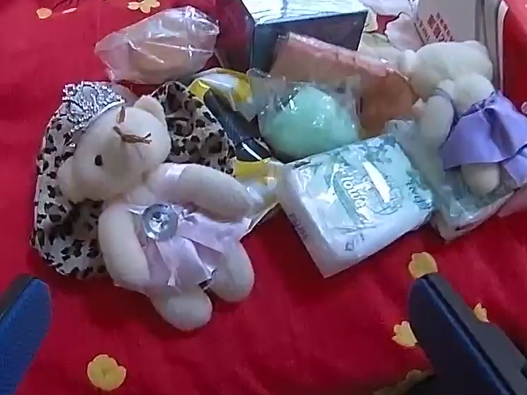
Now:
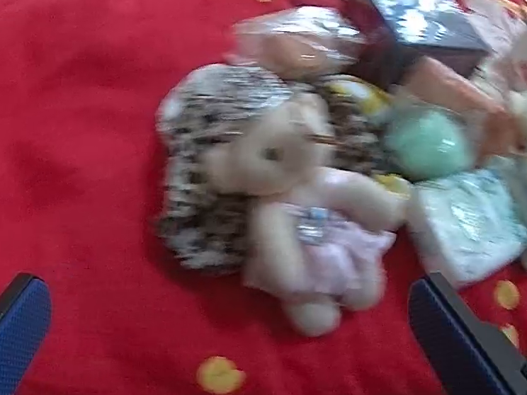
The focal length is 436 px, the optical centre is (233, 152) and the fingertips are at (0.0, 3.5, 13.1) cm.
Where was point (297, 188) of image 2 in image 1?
[137, 188]
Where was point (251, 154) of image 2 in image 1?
[84, 163]
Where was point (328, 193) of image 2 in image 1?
[166, 188]
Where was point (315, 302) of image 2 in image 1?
[178, 296]
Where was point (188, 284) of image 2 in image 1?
[70, 290]
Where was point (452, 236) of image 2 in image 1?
[329, 213]
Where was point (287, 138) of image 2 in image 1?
[106, 143]
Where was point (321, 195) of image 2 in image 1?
[159, 191]
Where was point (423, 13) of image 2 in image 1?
out of view
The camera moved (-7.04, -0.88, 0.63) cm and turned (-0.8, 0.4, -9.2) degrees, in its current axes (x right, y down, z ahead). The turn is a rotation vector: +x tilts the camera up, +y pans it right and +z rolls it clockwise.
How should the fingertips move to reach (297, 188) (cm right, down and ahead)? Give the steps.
Match in image 1: (137, 188)
Lens distortion: small
Without the rotation = (137, 188) rotated by (0.8, -0.4, 9.2) degrees = (130, 166)
Parallax in x = 130 - 297 = -167 px
Pixels from centre = 130 - 233 = -103 px
Depth = (focal length * move right - pixels from centre * move ahead) / parallax = (436 * (-7.04) - (-103) * 0.63) / (-167) = (-3069.44 - (-64.89)) / (-167) = -3004.55 / (-167) = 18.0 cm
Right of the camera = (x - centre x) * depth / focal length = (297 - 233) * 18.0 / 436 = 2.6 cm
Down from the camera = (y - centre y) * depth / focal length = (188 - 152) * 18.0 / 436 = 1.5 cm
From the fingertips = (right, down, depth) - fingertips = (2.6, 1.5, 18.0) - (0.0, 3.5, 13.1) = (2.6, -2.0, 4.9) cm
If I closed now, would that point be between the fingertips? no
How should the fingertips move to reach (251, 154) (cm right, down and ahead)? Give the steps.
Match in image 1: (84, 163)
Lens distortion: small
Without the rotation = (84, 163) rotated by (0.8, -0.4, 9.2) degrees = (81, 133)
Parallax in x = 81 - 251 = -170 px
Pixels from centre = 81 - 233 = -152 px
Depth = (focal length * move right - pixels from centre * move ahead) / parallax = (436 * (-7.04) - (-152) * 0.63) / (-170) = (-3069.44 - (-95.76)) / (-170) = -2973.68 / (-170) = 17.5 cm
Right of the camera = (x - centre x) * depth / focal length = (251 - 233) * 17.5 / 436 = 0.7 cm
Down from the camera = (y - centre y) * depth / focal length = (154 - 152) * 17.5 / 436 = 0.1 cm
From the fingertips = (right, down, depth) - fingertips = (0.7, 0.1, 17.5) - (0.0, 3.5, 13.1) = (0.7, -3.4, 4.4) cm
If I closed now, would that point be between the fingertips? no
